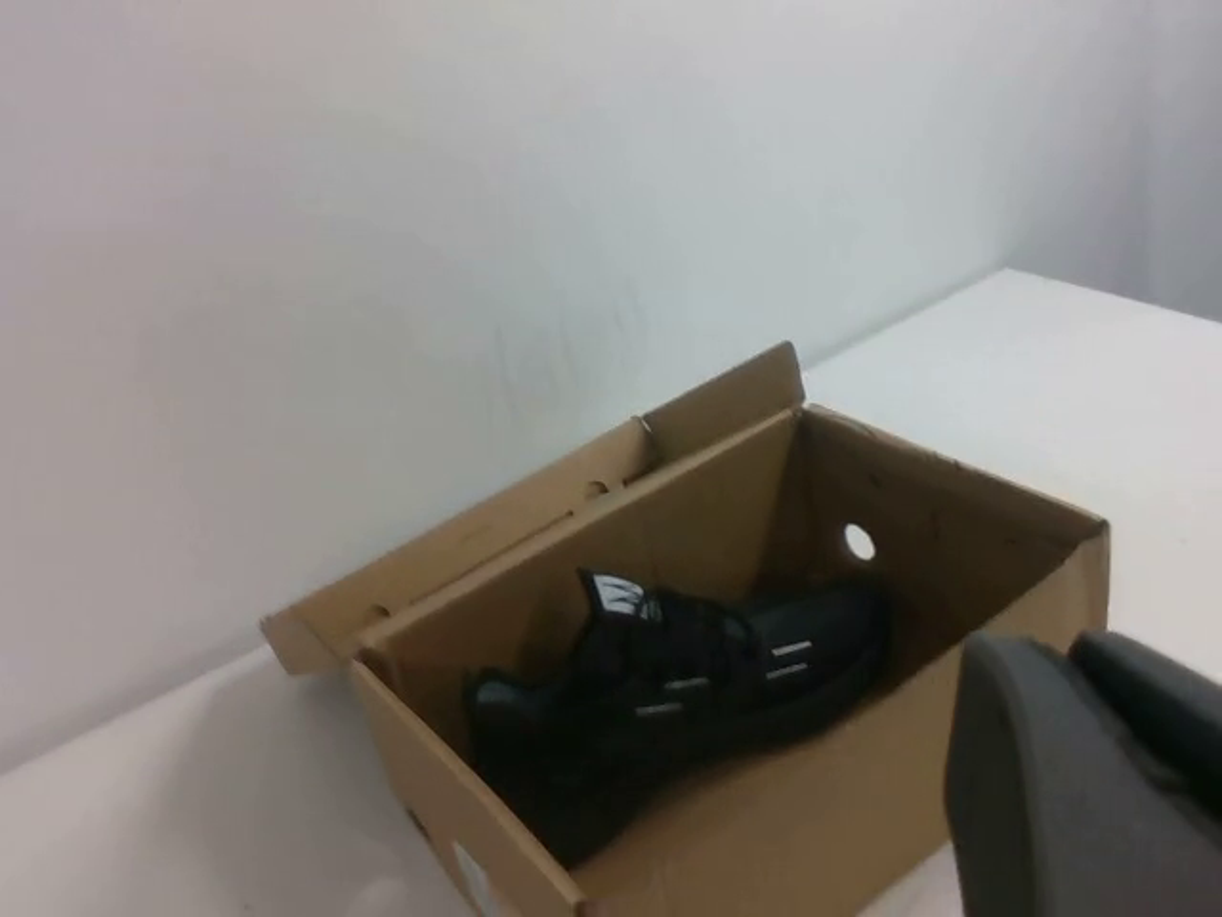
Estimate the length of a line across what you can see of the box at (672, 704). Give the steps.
Real size ~ 35.2 cm
Opposite edges: (430, 838), (1047, 498)
Apparent size = sqrt((1047 - 430)**2 + (838 - 498)**2) = 704 px
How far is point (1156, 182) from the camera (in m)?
1.165
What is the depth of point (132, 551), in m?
0.764
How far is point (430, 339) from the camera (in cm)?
81.9
